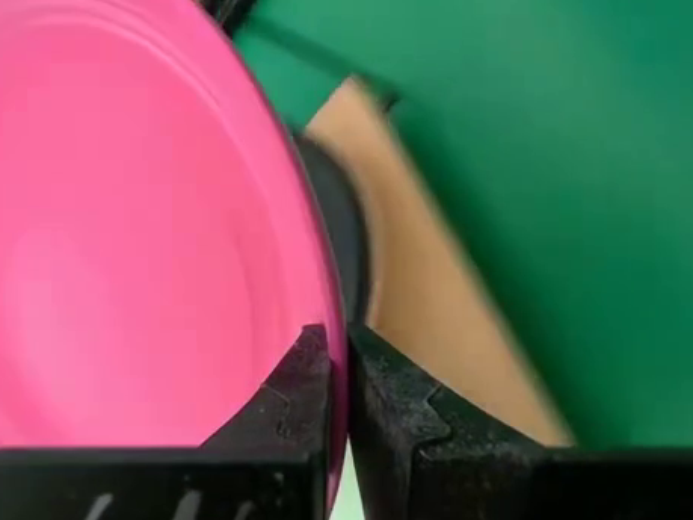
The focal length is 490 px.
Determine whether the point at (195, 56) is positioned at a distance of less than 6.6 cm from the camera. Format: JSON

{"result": false}

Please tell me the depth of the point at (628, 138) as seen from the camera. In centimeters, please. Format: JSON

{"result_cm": 25.3}

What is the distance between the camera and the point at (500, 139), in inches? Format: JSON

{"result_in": 11.8}

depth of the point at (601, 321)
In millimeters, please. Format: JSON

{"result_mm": 257}

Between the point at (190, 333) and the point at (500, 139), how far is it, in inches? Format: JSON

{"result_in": 9.2}

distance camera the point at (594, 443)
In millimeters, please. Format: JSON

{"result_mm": 256}

